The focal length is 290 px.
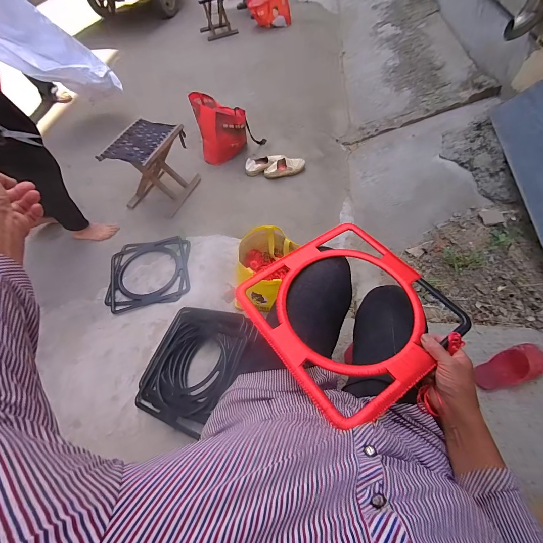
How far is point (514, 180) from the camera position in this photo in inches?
44.49

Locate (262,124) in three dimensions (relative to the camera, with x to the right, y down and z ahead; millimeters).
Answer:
(-55, -864, 1698)

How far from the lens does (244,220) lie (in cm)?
136.3

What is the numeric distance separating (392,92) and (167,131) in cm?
134.3

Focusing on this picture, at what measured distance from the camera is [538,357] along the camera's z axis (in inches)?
31.64

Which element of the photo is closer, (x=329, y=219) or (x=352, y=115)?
(x=329, y=219)

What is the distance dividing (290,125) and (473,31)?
1075 millimetres

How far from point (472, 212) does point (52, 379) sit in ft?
5.51

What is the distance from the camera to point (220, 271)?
1210 mm

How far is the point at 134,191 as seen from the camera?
1.48 metres

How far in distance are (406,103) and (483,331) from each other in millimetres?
1349

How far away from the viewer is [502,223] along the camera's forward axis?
1.09 meters

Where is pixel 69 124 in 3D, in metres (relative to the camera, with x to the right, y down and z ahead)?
(-1.303, -0.948, 1.859)

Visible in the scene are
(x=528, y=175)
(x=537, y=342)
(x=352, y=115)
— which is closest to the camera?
(x=537, y=342)

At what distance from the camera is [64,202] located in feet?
3.96

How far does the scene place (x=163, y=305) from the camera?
3.778ft

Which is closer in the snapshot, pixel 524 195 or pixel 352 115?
pixel 524 195

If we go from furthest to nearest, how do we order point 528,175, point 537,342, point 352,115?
point 352,115 > point 528,175 > point 537,342

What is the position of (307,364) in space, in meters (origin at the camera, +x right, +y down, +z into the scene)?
(0.065, 0.167, 0.516)

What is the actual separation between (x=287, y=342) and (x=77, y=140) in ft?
6.72

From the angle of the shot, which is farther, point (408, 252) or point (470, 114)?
point (470, 114)

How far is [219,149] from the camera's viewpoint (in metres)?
1.52

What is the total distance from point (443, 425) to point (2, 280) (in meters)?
0.63
